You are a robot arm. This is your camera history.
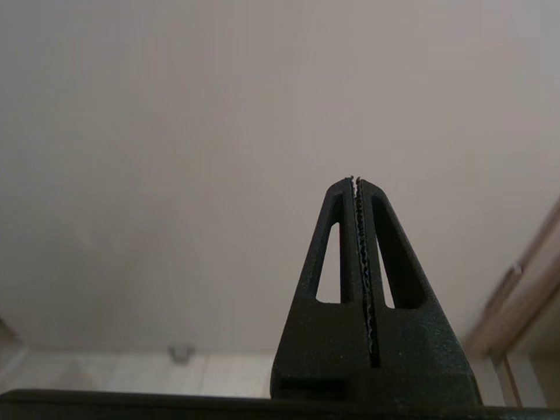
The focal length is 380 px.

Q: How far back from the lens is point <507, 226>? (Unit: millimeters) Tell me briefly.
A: 539mm, roughly.
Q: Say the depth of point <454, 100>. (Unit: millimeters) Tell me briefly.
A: Approximately 409mm.
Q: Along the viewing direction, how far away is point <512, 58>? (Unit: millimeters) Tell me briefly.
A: Depth: 371mm.
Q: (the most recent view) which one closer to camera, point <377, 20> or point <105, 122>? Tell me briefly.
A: Should be point <377, 20>.
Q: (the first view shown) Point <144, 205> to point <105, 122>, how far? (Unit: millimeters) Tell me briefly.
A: Looks like 130mm.
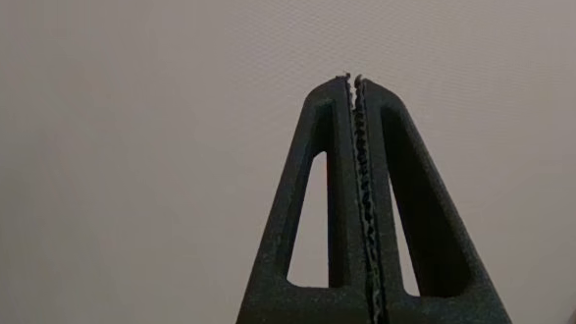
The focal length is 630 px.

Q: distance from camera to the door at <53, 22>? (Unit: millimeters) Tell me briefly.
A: Approximately 452mm.
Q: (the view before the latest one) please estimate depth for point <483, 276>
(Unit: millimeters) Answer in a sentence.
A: Its depth is about 626mm.
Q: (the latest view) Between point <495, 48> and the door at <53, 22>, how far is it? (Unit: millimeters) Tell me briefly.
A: Straight line: 327mm.
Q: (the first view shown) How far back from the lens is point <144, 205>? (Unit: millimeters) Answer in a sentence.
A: I'd estimate 550mm.
